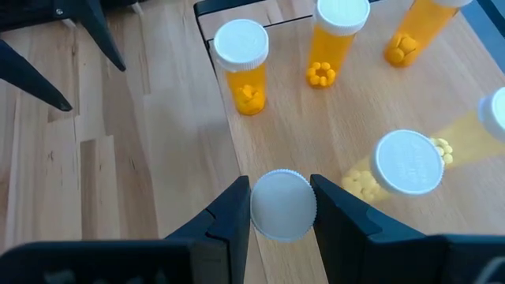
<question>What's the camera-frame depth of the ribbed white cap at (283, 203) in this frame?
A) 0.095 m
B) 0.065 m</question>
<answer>A) 0.095 m</answer>
